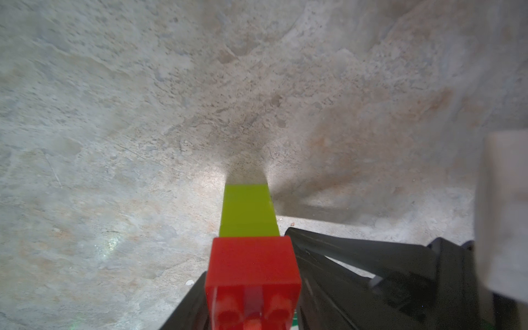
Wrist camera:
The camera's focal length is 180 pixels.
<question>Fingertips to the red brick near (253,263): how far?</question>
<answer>The red brick near (253,263) sits 1.4 inches from the gripper's fingertips.</answer>
